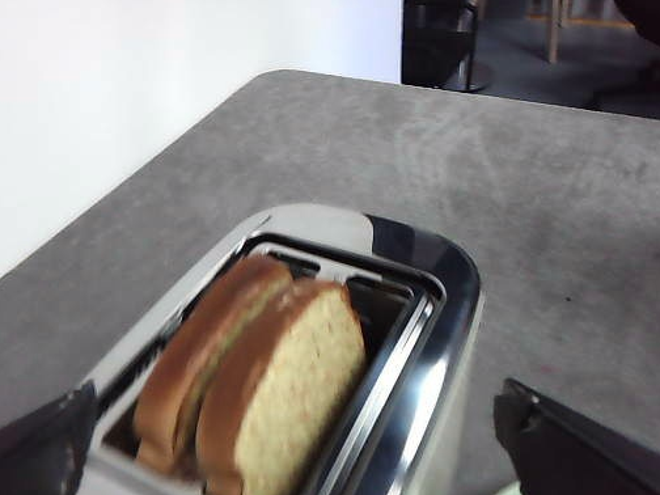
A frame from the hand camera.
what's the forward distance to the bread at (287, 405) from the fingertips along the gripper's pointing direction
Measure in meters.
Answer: 0.097 m
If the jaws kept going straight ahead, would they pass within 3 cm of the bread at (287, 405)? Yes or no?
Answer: no
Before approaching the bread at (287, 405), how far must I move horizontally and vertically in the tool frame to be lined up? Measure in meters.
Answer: left by 0.006 m; down by 0.057 m
